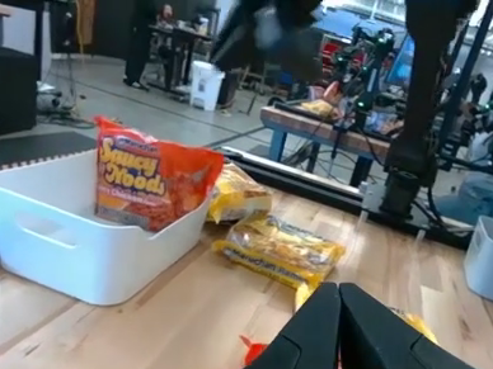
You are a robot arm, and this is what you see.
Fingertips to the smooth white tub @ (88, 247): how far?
The smooth white tub is located 28.0 centimeters from the end effector's fingertips.

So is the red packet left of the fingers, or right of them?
Aligning the TCP with the red packet requires a shift to the left.

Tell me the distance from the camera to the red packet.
Judging by eye, the red packet is 45.5 centimeters from the camera.

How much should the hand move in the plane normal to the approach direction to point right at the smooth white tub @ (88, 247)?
The alignment correction needed for the smooth white tub @ (88, 247) in the gripper frame is 18.2 centimeters left and 6.7 centimeters down.

